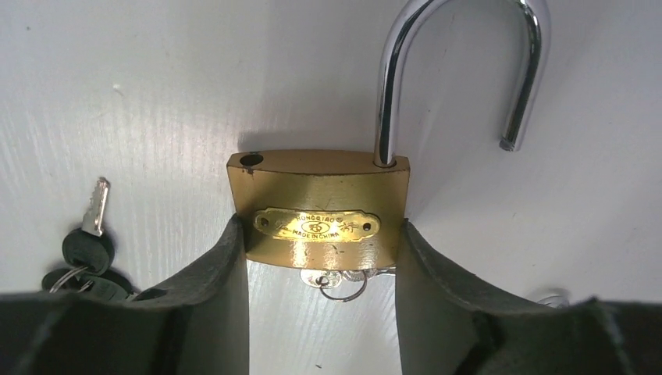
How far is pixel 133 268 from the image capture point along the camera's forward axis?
172mm

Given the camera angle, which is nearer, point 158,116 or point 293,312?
point 158,116

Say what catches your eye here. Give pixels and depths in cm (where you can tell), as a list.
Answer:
- ring (341, 279)
- large brass padlock (318, 205): 12.3 cm

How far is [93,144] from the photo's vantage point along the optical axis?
0.433 feet

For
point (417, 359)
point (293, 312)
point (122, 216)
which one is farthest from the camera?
point (293, 312)

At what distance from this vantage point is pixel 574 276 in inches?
6.99

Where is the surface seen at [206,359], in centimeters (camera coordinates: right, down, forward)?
(-2.7, 3.6, 7.0)

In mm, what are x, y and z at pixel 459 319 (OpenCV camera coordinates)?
(25, 26, 66)

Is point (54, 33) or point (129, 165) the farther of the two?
point (129, 165)

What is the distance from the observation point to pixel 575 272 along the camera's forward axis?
17.5 centimetres

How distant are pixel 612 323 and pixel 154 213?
0.161 meters

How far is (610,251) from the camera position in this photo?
16.7 cm

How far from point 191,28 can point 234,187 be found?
0.184 ft

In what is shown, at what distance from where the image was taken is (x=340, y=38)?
111 millimetres

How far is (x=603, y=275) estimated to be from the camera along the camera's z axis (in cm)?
17.7

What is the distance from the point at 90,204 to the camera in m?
0.149

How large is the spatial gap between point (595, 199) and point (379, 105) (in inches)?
4.32

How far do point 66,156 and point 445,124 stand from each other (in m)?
0.151
